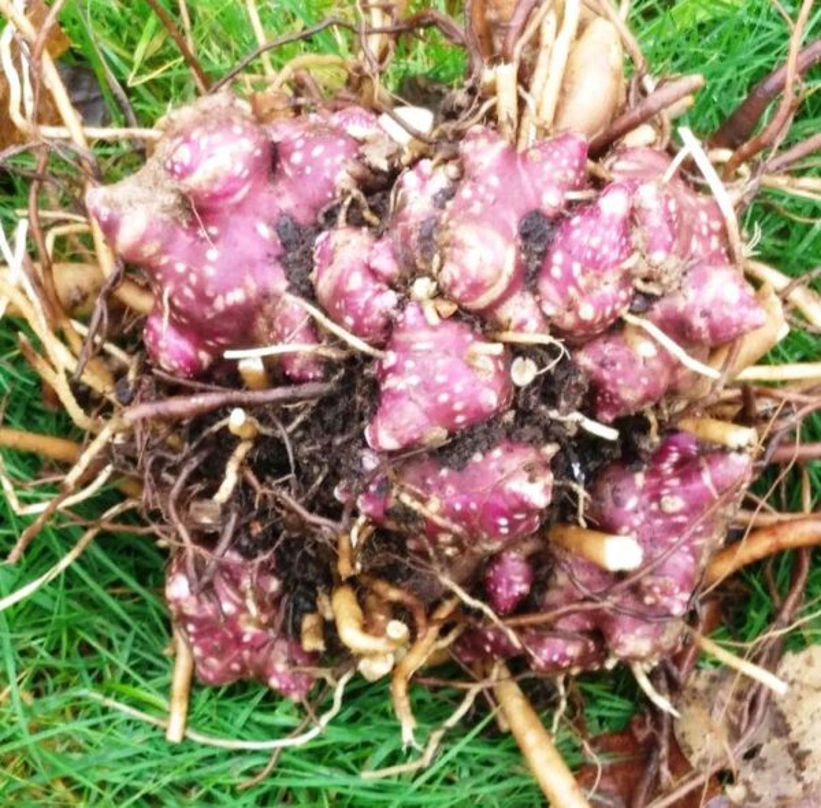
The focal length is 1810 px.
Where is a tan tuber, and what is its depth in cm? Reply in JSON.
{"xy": [593, 81], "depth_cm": 67.8}
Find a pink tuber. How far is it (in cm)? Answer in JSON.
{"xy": [229, 226], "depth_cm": 64.7}
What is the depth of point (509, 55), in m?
0.672
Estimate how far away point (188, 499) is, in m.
0.696
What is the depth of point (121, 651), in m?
0.763
